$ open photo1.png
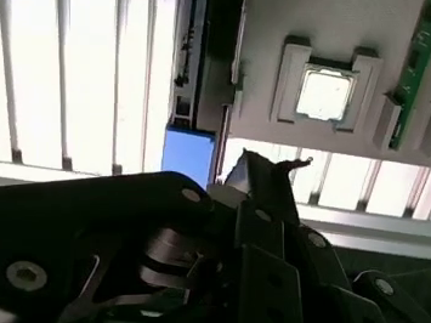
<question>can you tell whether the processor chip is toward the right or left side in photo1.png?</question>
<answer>Right.</answer>
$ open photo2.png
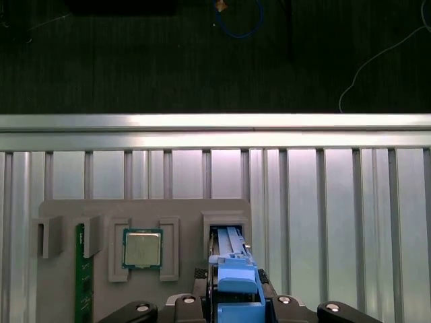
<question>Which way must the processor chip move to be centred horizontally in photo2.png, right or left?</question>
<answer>Right.</answer>
